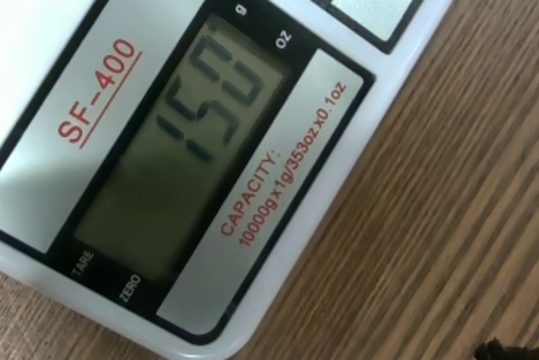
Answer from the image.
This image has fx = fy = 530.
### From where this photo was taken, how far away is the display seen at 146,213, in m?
0.104 m.

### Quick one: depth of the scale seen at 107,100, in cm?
10.1 cm.

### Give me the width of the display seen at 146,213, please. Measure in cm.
2.0 cm.

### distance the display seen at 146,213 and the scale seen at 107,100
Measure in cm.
2.3 cm.

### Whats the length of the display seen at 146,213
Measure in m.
0.051 m.

